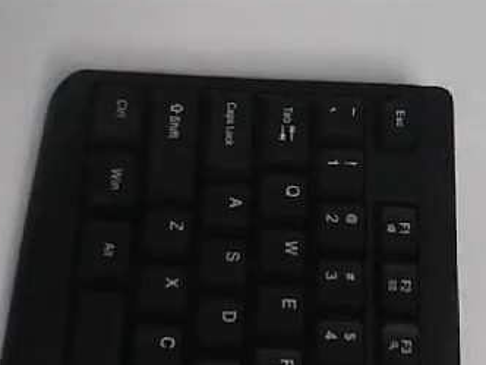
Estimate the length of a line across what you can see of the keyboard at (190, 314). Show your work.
Actual size ≈ 14.3 cm
Edges: (9, 314), (457, 316)
Size in the image = √((457 − 9)² + (316 − 314)²) = 448 px
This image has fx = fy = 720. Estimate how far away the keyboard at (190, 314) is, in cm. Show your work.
Depth = focal length × actual size ÷ size in the image = 720 × 14.3 ÷ 448 = 23.0 cm
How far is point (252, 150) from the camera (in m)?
0.24
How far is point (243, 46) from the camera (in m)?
0.27
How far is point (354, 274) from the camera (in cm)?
23.0
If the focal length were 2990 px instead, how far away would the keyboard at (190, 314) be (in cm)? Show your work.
Depth = focal length × actual size ÷ size in the image = 2990 × 14.3 ÷ 448 = 95.4 cm
